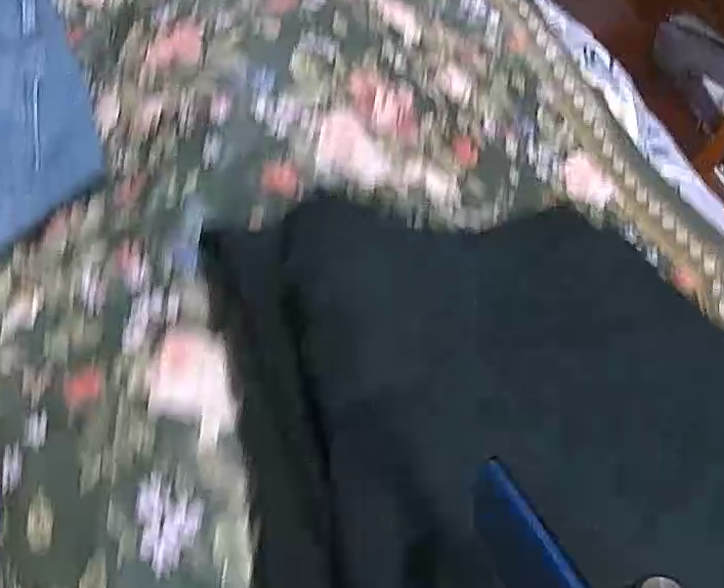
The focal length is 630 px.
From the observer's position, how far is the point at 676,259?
0.47m

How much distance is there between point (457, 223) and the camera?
1.148 ft

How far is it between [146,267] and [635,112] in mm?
532

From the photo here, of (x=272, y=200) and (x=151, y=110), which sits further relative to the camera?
(x=151, y=110)

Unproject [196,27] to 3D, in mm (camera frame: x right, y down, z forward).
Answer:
(-107, -183, 391)

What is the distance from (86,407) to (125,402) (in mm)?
17

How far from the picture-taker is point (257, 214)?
0.937ft

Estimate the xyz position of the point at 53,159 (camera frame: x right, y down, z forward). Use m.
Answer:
(-0.203, -0.092, 0.378)

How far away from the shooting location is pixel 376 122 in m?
0.39

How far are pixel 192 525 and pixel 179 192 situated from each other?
0.547ft

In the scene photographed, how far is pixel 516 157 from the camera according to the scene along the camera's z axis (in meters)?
0.49

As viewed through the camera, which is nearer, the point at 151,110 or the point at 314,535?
the point at 314,535

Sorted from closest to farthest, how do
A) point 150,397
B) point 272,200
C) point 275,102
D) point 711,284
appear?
point 150,397, point 272,200, point 275,102, point 711,284

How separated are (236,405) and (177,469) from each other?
0.03 metres

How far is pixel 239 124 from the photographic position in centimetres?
31.7

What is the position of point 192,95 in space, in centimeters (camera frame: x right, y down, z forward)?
(-9.5, -11.5, 34.1)

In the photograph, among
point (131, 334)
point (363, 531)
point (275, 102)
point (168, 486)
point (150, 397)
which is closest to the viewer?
point (363, 531)

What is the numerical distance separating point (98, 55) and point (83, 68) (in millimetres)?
17

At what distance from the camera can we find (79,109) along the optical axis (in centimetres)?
40.9

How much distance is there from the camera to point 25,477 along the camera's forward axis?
199mm

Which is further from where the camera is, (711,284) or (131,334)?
(711,284)

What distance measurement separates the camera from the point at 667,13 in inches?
79.37

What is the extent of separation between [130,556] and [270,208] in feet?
0.57
